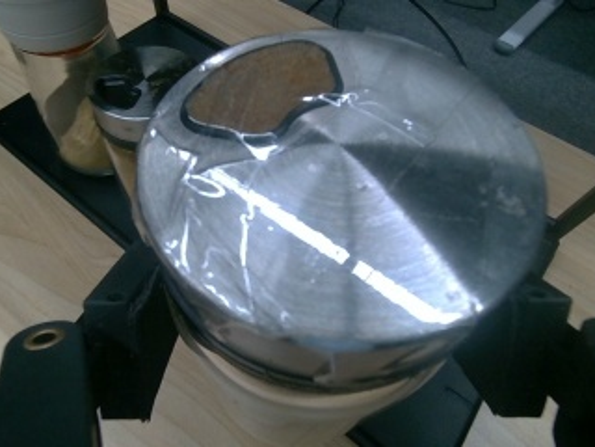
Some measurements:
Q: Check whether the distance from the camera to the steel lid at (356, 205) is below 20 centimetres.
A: Yes.
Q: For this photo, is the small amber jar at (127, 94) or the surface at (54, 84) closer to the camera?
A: The small amber jar at (127, 94).
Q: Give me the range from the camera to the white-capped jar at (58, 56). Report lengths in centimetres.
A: 21.4 centimetres.
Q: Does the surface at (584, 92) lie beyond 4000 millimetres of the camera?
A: No.
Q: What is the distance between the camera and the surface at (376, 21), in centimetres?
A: 189.6 centimetres.
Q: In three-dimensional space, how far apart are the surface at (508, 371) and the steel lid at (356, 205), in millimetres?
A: 45 millimetres.
